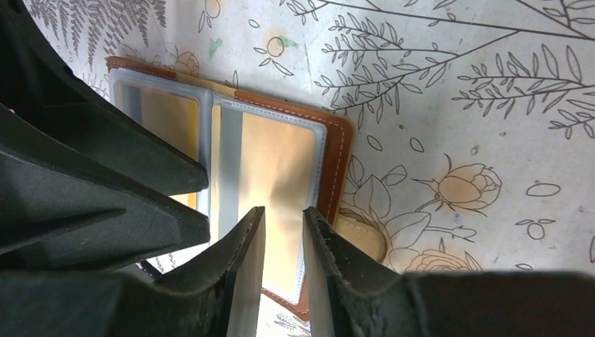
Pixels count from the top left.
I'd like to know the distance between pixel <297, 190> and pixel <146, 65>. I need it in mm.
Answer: about 115 millimeters
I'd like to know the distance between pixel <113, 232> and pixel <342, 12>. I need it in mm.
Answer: about 118 millimeters
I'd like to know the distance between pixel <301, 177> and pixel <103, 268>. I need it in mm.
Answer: about 87 millimeters
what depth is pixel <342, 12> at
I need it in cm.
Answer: about 12.4 centimeters
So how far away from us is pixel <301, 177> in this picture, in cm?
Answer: about 15.1 centimeters
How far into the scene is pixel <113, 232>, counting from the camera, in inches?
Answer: about 5.1 inches
